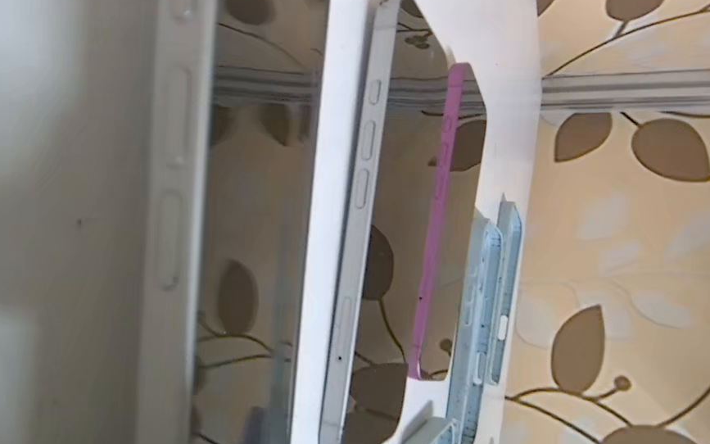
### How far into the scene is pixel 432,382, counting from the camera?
Around 31.9 centimeters

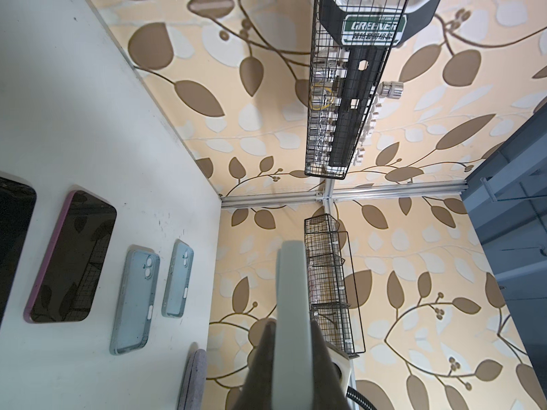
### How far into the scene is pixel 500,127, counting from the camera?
Around 59.4 centimeters

